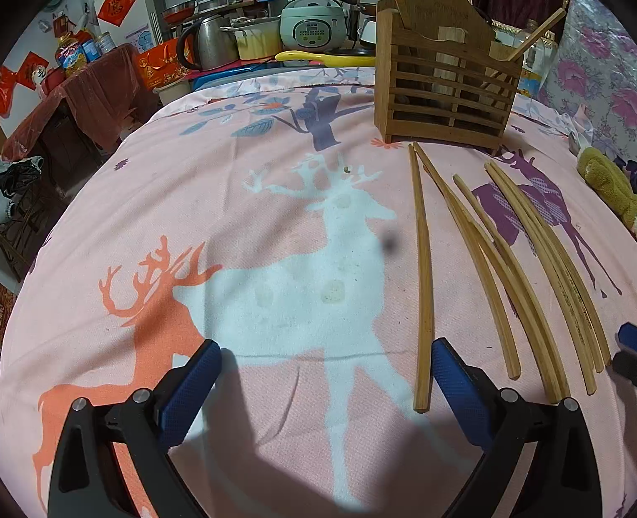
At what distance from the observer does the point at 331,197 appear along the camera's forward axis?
0.565ft

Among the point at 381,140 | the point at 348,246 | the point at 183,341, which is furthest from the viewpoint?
the point at 381,140

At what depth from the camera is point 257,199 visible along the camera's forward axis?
17.2 centimetres

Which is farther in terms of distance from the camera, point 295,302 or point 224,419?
point 295,302

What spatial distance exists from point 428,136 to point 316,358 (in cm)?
23.3

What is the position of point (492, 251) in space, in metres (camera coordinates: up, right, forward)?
(0.006, 0.112, 0.138)

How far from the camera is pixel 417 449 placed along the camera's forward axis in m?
0.080

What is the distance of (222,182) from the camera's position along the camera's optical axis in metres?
0.189

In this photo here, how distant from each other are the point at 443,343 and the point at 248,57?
965 mm

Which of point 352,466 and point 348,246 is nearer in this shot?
point 352,466

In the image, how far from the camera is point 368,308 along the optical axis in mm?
122

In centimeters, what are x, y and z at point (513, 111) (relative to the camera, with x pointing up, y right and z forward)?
(30.7, 39.3, 34.3)

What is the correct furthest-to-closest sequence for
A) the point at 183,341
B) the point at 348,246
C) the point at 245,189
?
the point at 245,189
the point at 348,246
the point at 183,341

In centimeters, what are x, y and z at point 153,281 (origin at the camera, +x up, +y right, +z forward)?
(-1.3, -10.3, 13.6)

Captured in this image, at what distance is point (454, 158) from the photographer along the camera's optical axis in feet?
0.685

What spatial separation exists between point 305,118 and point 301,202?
14.3 cm

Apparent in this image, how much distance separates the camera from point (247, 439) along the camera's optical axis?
0.085 meters

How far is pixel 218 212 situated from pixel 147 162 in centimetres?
17.1

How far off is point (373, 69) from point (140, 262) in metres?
0.524

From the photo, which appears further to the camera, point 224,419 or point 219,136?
point 219,136

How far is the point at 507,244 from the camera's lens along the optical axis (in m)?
0.144

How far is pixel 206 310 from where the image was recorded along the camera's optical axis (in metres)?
0.123

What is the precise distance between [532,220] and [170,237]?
0.280m
